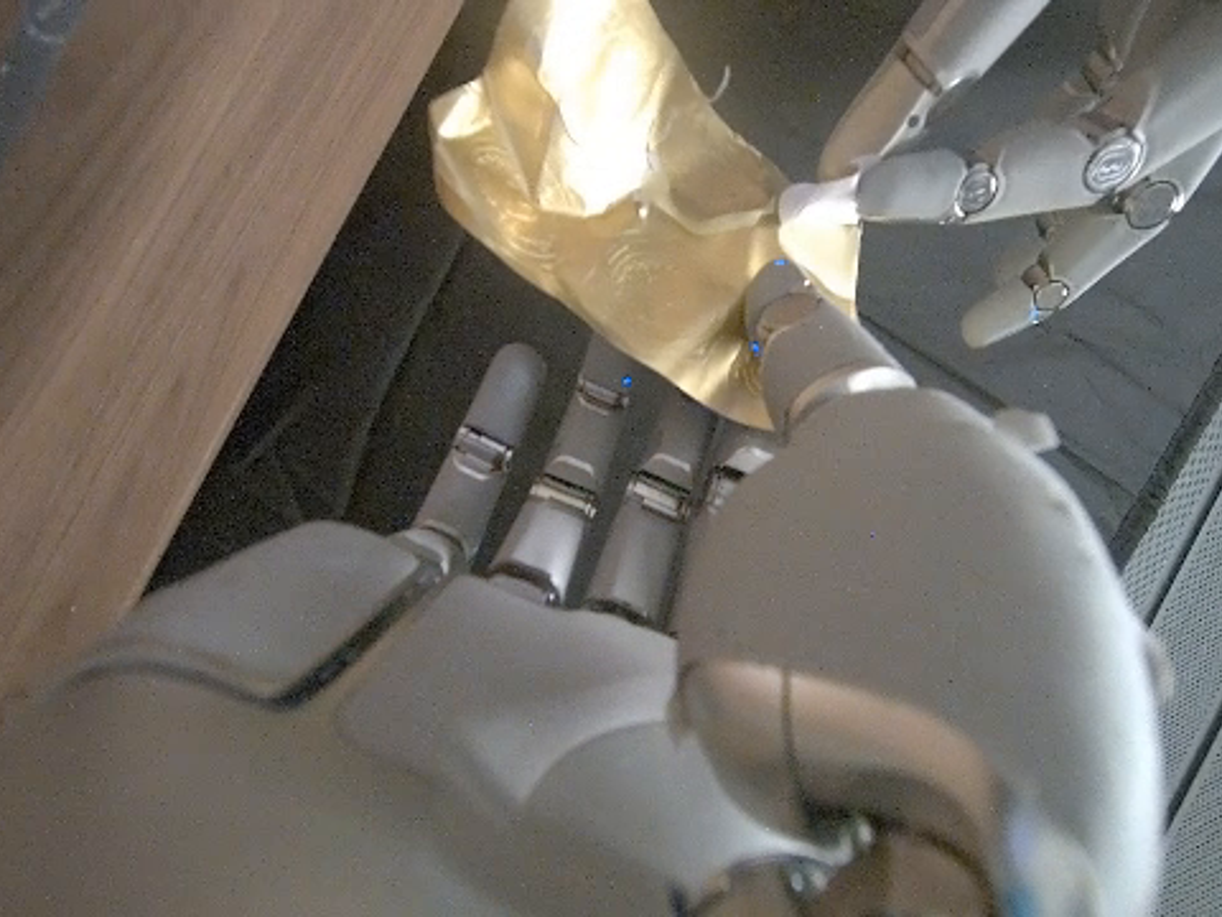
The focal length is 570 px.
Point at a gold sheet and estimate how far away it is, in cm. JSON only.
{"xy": [604, 207], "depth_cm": 12.7}
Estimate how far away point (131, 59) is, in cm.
25.7
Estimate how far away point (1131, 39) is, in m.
0.138
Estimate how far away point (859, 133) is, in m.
0.142
